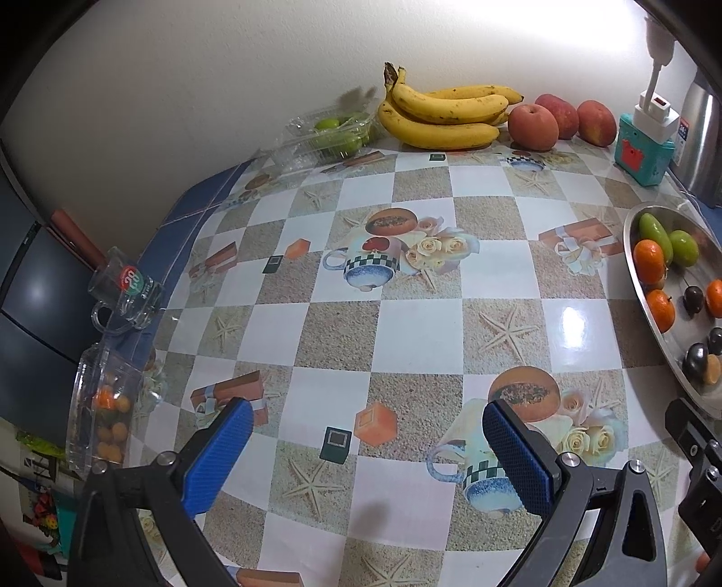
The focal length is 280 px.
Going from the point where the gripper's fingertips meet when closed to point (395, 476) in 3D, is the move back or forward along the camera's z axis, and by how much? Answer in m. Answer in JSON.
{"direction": "forward", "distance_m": 0.030}

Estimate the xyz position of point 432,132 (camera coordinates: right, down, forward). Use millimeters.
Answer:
(89, -244, 300)

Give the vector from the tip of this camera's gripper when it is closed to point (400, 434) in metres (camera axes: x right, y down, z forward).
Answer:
(0.024, 0.043, 0.044)

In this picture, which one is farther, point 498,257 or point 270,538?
point 498,257

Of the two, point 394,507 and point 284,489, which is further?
point 284,489

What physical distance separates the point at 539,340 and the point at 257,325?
0.25m

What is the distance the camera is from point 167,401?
0.25 metres

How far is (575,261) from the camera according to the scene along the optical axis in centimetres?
19.3

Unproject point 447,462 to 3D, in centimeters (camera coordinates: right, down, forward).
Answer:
(5.3, 9.3, 15.5)

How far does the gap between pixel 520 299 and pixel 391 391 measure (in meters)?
0.12

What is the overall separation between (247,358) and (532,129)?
42.8 cm

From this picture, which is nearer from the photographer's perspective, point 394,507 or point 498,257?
point 394,507

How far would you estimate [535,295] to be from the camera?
19.3 centimetres

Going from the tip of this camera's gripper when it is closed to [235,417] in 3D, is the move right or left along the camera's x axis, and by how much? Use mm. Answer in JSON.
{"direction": "left", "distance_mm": 48}

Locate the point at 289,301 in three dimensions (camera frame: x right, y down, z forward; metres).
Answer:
(-0.074, -0.016, 0.260)

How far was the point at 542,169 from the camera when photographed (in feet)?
0.83

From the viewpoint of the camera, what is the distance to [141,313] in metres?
0.32

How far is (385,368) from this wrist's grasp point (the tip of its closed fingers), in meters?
0.07

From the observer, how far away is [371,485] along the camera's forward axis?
0.16 meters

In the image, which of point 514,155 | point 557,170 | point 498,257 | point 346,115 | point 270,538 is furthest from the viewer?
point 346,115

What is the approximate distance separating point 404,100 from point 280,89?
266mm

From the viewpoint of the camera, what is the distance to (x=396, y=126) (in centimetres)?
31.5

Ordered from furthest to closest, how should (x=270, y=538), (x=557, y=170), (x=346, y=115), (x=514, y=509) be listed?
(x=346, y=115), (x=557, y=170), (x=270, y=538), (x=514, y=509)

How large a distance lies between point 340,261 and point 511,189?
202 mm

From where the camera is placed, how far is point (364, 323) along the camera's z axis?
22.5cm

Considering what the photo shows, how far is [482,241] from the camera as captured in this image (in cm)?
23.0

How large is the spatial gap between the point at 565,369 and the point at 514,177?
0.22m
